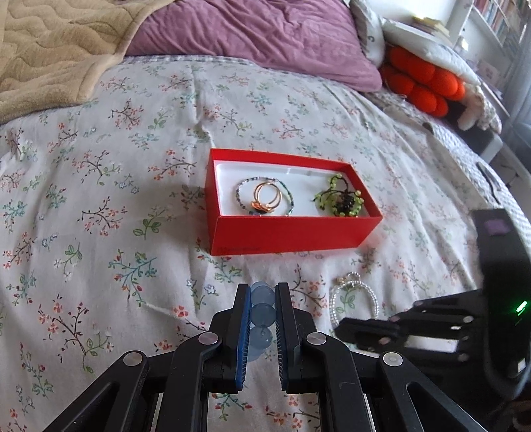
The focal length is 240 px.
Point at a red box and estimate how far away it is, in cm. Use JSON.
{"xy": [285, 229], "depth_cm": 21.9}
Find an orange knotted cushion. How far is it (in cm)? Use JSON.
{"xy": [424, 79], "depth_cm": 66.5}
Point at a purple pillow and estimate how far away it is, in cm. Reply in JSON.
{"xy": [265, 37], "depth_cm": 52.3}
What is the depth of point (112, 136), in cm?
28.7
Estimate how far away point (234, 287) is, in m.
0.214
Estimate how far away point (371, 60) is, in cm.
68.2
